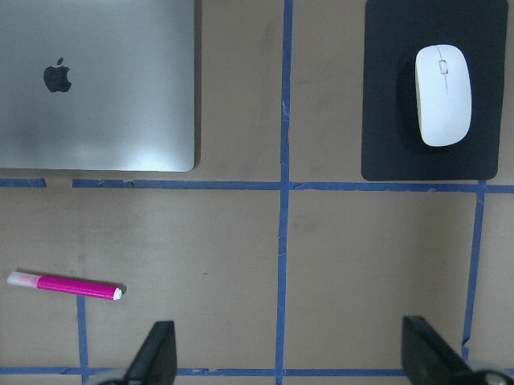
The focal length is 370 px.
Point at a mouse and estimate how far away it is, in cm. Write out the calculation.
Position in the image: (442, 94)
Endpoints: (439, 45), (448, 145)
Size in pixels = sqrt((448 - 439)**2 + (145 - 45)**2) = 100 px
Real size ~ 11.1 cm
Depth = focal length * real size / size in pixels = 370 * 11.1 / 100 = 41.1 cm
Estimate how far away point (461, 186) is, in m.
0.446
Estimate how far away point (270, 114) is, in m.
0.431
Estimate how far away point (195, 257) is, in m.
0.452
